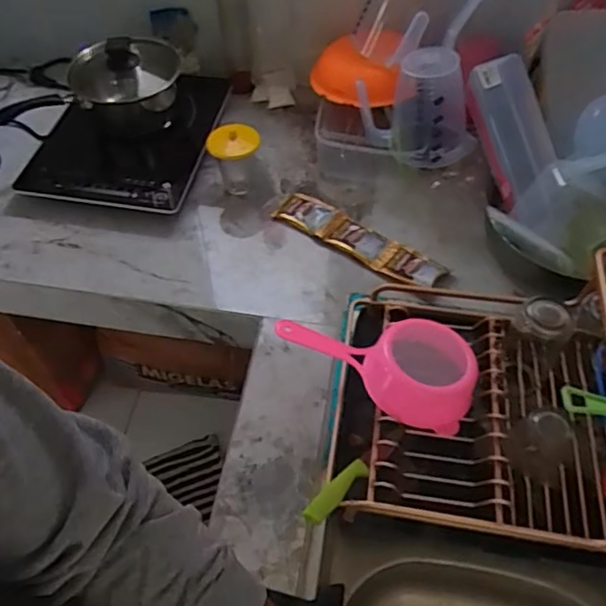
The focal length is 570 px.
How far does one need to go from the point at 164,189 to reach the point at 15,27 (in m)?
0.707

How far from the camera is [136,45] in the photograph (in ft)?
3.327

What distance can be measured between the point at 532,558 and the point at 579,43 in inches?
29.25

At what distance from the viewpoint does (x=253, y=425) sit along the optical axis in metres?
0.742

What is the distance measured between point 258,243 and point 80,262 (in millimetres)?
285

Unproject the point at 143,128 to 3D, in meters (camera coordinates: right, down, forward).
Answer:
(-0.294, -0.321, 1.039)

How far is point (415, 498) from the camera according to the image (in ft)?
1.952

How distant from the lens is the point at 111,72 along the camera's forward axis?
3.135 feet

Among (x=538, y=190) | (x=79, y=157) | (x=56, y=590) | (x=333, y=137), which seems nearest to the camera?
(x=56, y=590)

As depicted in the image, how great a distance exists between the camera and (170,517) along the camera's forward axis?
0.395 metres

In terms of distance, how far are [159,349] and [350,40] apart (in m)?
0.822

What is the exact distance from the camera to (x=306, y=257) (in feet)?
2.962

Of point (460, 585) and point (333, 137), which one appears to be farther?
point (333, 137)

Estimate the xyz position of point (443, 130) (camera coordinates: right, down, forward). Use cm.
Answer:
(20.6, -25.3, 84.0)

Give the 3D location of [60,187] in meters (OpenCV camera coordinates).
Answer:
(-0.394, -0.187, 0.912)

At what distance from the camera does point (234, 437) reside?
73.2cm

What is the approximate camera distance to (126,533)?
0.368m

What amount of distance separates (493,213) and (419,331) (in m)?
0.221

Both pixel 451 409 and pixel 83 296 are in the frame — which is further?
pixel 83 296

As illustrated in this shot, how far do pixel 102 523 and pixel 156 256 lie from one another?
0.598 meters

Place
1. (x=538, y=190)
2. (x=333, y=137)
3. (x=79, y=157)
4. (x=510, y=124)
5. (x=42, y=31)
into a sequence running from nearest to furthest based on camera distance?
(x=538, y=190) → (x=510, y=124) → (x=333, y=137) → (x=79, y=157) → (x=42, y=31)

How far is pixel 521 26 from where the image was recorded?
0.833 m

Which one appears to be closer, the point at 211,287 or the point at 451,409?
the point at 451,409
